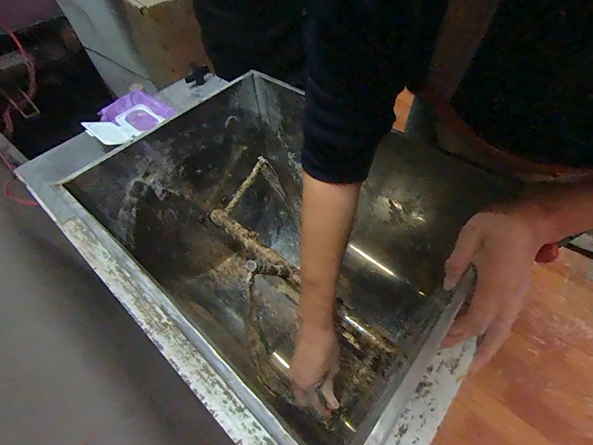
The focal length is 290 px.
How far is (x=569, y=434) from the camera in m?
0.876

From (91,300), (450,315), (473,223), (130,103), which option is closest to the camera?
(450,315)

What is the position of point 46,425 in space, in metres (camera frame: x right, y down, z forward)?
(-0.503, 0.408, 0.591)

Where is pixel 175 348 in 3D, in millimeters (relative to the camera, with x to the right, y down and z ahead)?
(-133, 138, 323)

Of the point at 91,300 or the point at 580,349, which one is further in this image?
the point at 580,349

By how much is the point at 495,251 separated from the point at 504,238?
0.60 inches

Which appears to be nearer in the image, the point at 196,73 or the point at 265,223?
the point at 196,73

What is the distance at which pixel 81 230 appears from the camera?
0.410 meters

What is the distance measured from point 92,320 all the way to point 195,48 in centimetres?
98.6

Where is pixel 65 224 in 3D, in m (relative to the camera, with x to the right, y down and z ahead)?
(-0.330, 0.003, 0.421)

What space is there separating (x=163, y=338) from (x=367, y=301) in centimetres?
44.7

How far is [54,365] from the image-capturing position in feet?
2.023

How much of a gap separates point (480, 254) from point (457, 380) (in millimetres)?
128

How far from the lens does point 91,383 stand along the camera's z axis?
654 millimetres

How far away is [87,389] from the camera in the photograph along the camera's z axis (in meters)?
0.647

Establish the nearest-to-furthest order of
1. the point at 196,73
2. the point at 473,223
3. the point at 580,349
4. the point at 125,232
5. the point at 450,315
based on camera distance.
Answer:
the point at 450,315, the point at 473,223, the point at 125,232, the point at 196,73, the point at 580,349

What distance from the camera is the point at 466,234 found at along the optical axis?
0.305 metres

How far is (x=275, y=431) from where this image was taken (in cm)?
22.4

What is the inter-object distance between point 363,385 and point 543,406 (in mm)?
901

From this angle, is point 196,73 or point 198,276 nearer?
point 196,73

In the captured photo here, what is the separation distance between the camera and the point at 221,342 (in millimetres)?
632

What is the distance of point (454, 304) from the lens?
27.3 centimetres

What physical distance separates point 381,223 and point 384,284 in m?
0.159
